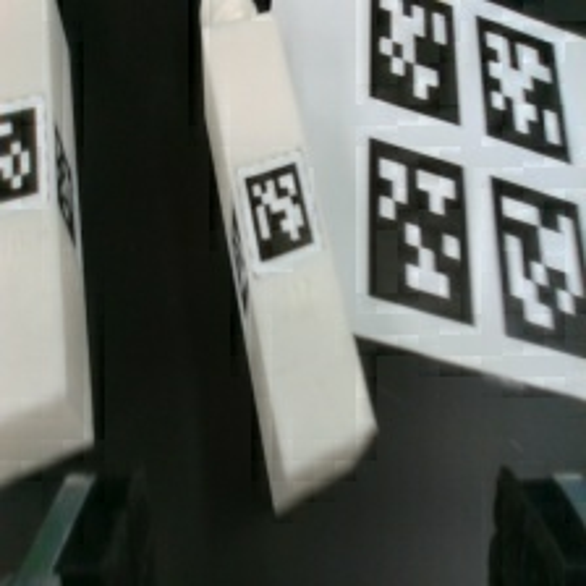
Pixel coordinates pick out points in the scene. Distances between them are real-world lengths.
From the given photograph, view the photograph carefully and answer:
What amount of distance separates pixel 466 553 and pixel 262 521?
0.249 feet

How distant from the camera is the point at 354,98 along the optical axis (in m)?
0.20

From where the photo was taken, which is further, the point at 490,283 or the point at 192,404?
the point at 490,283

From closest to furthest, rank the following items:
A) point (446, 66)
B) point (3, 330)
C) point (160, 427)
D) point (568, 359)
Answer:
1. point (3, 330)
2. point (160, 427)
3. point (568, 359)
4. point (446, 66)

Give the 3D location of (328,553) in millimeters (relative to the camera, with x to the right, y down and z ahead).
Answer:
(11, 52, 145)

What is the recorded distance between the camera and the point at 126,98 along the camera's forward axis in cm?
18.0

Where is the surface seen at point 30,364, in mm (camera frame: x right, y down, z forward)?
(-76, 12, 118)

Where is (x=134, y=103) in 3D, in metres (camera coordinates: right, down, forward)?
(-0.070, -0.045, 0.180)

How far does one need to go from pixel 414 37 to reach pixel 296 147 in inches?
4.01

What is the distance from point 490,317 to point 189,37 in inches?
6.05

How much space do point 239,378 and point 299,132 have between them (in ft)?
0.18

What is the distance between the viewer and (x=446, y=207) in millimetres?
192

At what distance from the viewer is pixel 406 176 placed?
0.19 meters

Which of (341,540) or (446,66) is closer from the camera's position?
(341,540)

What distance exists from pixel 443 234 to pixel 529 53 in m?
0.09

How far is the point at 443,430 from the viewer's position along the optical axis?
164 millimetres

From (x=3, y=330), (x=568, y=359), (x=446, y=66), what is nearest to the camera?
(x=3, y=330)

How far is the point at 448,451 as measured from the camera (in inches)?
6.39

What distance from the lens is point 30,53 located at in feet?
0.47

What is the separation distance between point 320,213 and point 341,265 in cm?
3.5

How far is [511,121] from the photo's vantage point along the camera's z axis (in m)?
0.21

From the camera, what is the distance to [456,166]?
199mm
